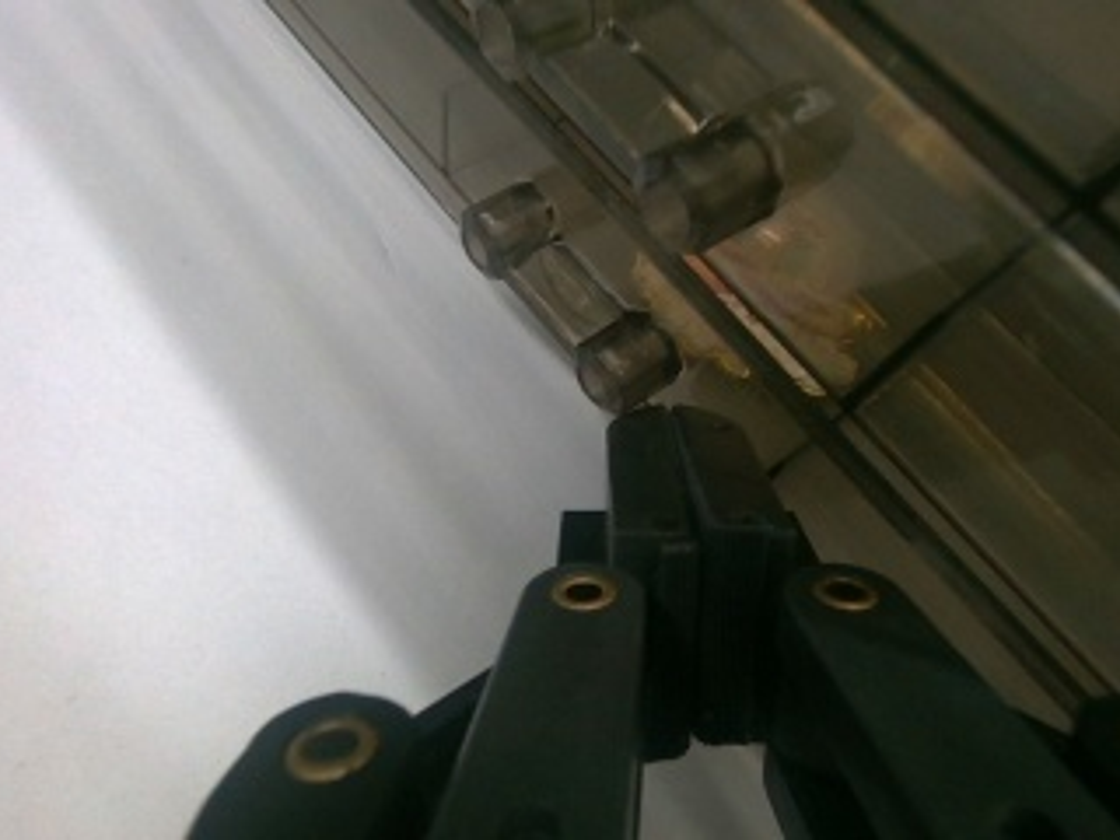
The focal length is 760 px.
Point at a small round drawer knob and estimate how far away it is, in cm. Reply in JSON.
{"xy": [628, 362], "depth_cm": 8.8}
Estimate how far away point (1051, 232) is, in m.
0.054
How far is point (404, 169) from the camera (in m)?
0.131
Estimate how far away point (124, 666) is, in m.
0.093
